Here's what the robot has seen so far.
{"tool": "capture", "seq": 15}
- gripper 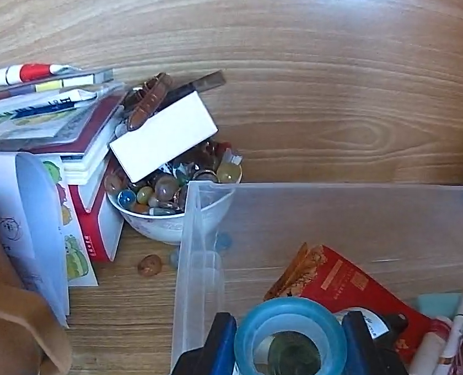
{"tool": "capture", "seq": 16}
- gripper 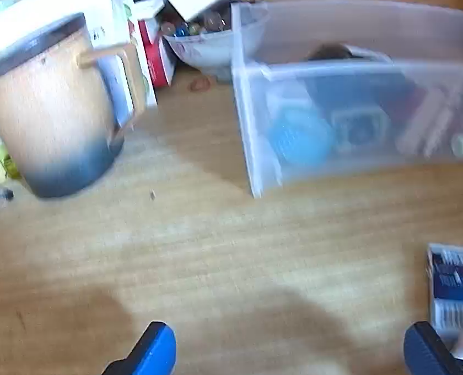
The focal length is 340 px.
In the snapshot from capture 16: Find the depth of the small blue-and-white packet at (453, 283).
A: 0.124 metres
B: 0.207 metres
A
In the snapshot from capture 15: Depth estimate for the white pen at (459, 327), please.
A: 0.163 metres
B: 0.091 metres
A
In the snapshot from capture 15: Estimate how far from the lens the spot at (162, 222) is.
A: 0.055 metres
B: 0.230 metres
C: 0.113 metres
B
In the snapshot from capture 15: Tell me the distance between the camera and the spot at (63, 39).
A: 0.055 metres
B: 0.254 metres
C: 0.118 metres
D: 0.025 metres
B
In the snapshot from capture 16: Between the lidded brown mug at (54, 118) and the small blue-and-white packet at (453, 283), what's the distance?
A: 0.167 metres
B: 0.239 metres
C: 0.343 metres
B
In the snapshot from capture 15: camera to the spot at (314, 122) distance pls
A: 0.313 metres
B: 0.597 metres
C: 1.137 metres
A
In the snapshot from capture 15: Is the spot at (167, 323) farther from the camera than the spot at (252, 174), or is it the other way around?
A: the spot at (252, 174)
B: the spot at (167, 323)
A
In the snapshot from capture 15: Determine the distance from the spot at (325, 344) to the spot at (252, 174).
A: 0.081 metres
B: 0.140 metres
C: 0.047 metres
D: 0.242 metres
D
